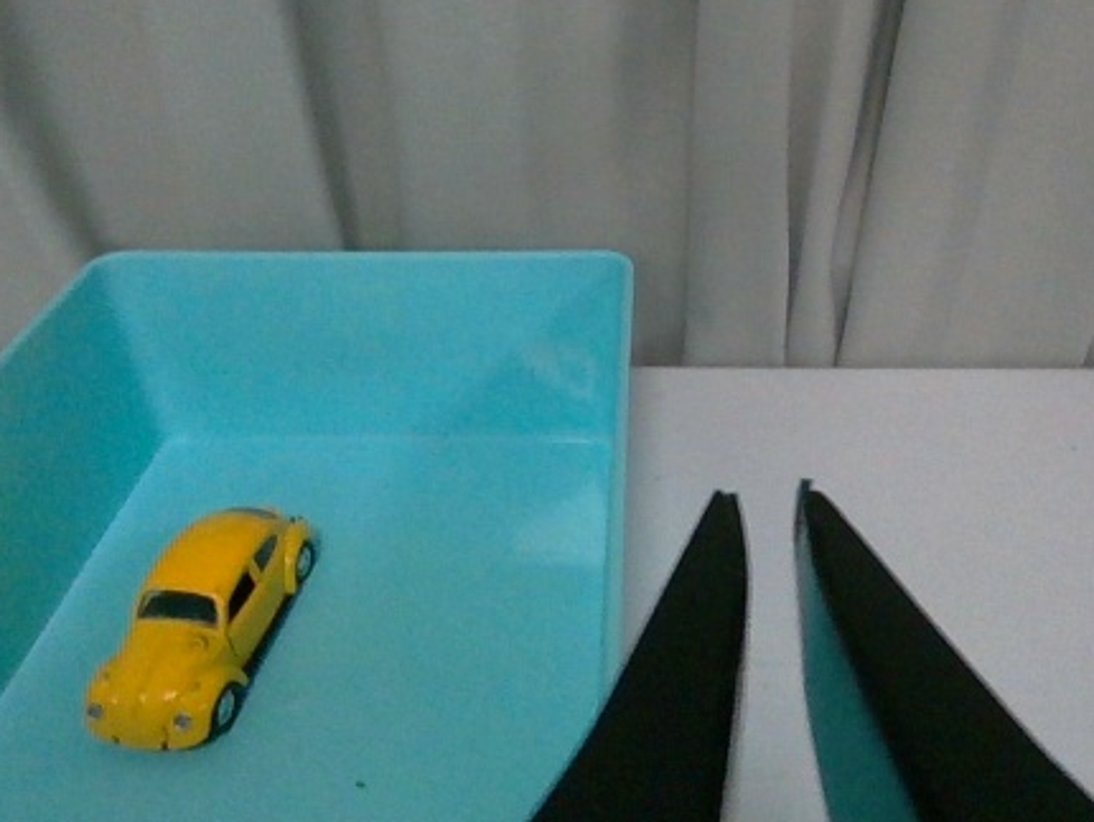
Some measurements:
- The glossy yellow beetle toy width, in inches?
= 1.9
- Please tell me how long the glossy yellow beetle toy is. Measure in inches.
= 3.6
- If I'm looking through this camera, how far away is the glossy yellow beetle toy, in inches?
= 13.7
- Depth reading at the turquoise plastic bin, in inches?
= 19.3
